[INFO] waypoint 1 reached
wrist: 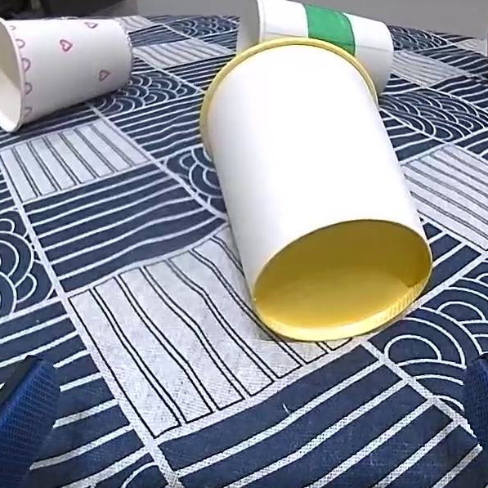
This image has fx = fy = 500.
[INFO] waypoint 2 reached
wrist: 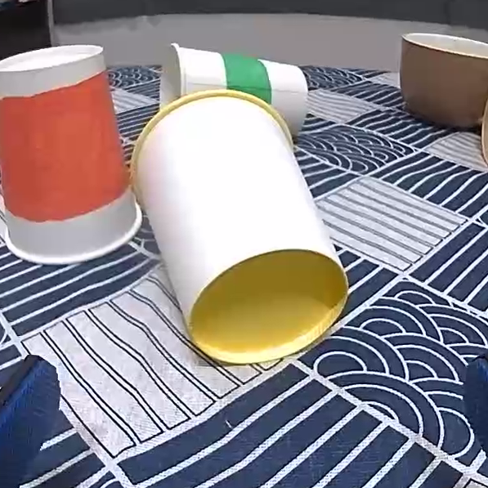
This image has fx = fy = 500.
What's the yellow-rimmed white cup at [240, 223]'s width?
About 5.5 cm.
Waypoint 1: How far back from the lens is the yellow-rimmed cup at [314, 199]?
Somewhere near 13.1 cm.
